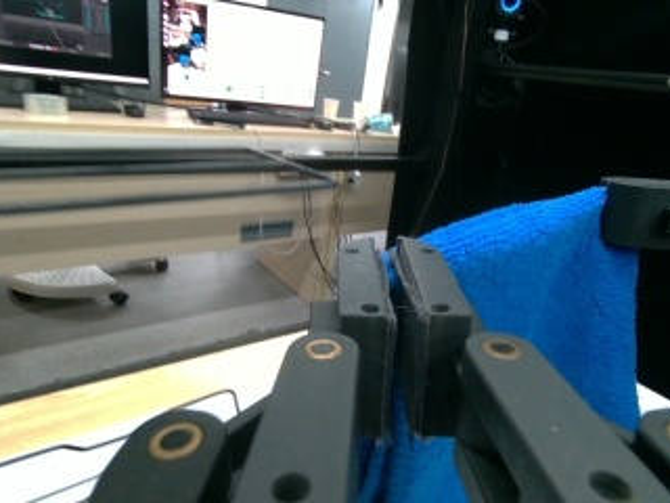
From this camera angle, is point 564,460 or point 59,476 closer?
point 564,460

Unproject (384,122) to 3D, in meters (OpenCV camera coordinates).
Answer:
(0.210, -0.549, 1.937)

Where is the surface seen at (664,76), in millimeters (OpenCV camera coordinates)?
(789, -418, 1070)

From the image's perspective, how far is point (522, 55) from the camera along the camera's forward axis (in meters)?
1.42

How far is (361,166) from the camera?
138.6 centimetres

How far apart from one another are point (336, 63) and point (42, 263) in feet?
13.74

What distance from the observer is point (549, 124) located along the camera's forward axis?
138.7 cm

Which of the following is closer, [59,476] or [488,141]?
[59,476]

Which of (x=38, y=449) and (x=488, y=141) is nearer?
(x=38, y=449)

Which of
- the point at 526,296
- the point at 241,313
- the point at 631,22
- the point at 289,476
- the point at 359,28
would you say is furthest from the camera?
the point at 359,28

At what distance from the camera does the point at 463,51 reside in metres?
1.40

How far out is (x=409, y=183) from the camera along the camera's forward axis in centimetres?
157.5

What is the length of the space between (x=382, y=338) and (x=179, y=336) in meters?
1.67

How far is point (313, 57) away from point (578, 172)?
1098 mm

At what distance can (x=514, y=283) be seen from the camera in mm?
141

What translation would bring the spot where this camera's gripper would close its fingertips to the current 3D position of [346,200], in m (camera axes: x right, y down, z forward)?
(0.034, -0.207, 1.654)

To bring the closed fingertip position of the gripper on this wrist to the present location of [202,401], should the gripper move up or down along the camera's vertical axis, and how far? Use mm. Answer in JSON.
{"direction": "down", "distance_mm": 142}

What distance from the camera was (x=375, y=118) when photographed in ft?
6.36

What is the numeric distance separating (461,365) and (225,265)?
223.9cm

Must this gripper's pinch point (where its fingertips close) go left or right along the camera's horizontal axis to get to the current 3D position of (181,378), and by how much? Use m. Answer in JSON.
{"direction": "left", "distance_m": 0.183}

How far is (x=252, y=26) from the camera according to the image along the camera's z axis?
1.67 m

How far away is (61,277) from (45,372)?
0.43m

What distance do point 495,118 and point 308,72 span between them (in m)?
0.78

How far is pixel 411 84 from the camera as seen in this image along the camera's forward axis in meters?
1.43

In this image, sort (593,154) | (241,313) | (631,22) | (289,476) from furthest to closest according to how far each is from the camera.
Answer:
(241,313)
(593,154)
(631,22)
(289,476)

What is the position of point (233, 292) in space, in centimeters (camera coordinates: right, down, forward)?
(-44.2, 17.8, 198.7)

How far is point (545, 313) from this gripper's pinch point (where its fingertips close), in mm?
86
